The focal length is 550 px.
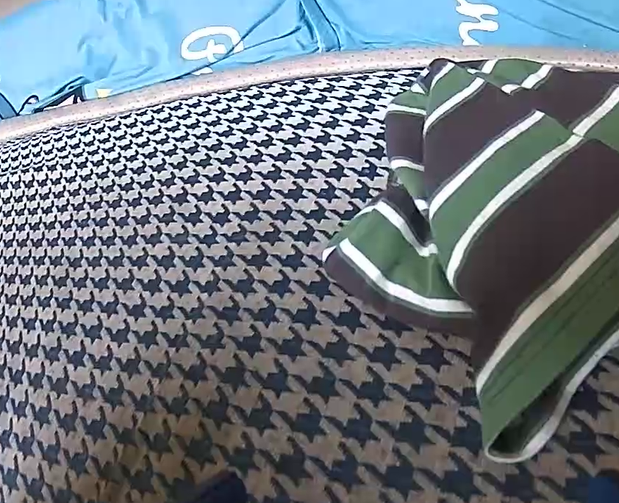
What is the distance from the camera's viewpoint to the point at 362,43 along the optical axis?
533 mm

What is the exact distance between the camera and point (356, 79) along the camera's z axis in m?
0.505

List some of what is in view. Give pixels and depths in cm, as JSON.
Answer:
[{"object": "folded garment", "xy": [548, 225], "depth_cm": 21.7}, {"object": "houndstooth sofa seat", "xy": [117, 298], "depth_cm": 36.3}]

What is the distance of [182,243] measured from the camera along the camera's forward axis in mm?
385

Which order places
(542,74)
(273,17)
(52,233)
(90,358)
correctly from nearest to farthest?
(542,74) < (90,358) < (52,233) < (273,17)

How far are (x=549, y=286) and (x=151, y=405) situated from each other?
207 millimetres

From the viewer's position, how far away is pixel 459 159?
0.266 meters

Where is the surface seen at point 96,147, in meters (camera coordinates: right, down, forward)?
(-0.236, -0.119, 0.565)

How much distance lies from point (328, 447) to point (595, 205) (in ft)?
0.522

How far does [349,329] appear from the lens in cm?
28.3

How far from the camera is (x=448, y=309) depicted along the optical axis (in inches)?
9.77

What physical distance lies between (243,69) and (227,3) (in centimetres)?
8.2

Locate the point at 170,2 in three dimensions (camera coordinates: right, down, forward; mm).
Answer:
(-172, -293, 583)

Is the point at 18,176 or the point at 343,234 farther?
the point at 18,176

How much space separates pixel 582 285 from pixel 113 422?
9.59 inches

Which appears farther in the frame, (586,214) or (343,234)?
(343,234)

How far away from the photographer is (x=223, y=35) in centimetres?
57.9

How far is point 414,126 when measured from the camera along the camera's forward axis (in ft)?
1.047
